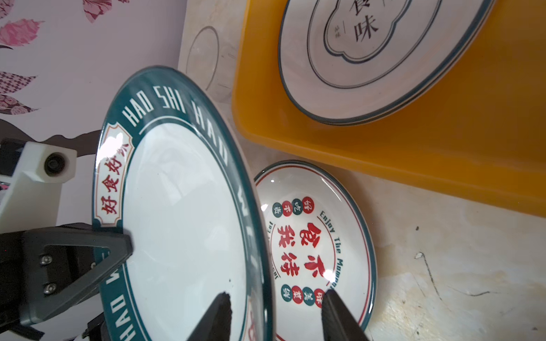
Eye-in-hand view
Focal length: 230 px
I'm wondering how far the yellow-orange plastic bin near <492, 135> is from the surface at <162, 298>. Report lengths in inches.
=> 10.5
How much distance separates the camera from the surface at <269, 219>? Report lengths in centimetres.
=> 31.7
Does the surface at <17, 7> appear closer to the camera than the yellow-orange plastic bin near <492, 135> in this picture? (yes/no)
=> no
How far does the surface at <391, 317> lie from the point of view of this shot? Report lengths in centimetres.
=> 20.9
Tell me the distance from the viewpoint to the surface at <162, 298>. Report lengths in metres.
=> 0.179
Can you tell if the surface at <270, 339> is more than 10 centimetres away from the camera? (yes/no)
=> no
